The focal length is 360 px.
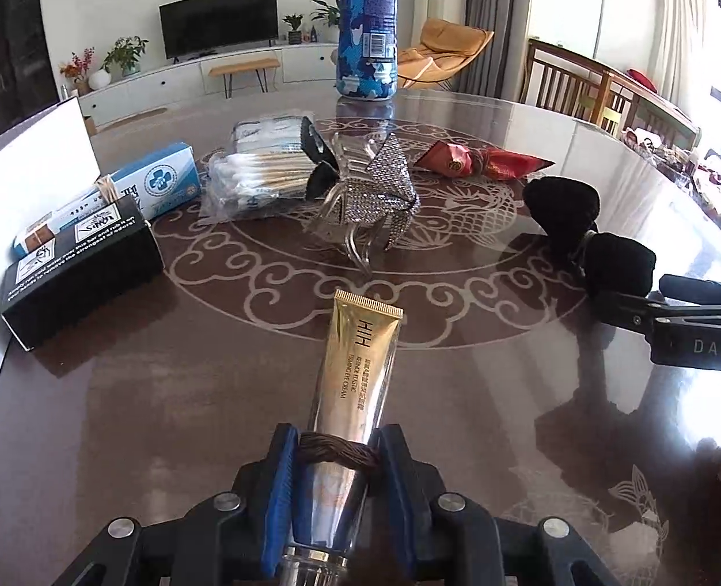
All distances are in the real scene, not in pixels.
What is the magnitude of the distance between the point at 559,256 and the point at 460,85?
2.741m

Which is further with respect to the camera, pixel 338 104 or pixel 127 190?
pixel 338 104

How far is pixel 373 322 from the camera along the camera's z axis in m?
0.126

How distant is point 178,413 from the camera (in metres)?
0.129

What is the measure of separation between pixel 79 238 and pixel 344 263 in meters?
0.159

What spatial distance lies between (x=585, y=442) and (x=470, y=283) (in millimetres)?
104

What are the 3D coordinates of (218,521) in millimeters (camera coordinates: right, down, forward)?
(-30, 48, 60)

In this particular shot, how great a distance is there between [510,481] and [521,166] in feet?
0.852

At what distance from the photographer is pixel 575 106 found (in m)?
1.795

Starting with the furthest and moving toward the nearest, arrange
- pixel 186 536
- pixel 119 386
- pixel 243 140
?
pixel 243 140 > pixel 119 386 > pixel 186 536

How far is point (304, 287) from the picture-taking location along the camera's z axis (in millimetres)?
183

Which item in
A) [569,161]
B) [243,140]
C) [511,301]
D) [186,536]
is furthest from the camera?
[569,161]

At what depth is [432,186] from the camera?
27.4cm

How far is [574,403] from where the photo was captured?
14.2cm

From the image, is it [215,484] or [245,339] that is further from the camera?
[245,339]

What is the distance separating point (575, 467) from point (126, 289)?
0.817ft

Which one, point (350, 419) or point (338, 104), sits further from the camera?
point (338, 104)

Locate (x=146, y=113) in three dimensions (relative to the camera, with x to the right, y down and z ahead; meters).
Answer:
(-1.539, -1.418, 2.081)

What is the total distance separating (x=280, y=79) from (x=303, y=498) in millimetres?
2821

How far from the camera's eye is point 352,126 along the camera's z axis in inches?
14.67

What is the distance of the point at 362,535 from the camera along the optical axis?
4.00 inches

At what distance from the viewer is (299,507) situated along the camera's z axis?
8.7 centimetres

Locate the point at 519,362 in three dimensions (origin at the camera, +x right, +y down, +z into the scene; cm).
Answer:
(7.7, 3.1, 15.8)
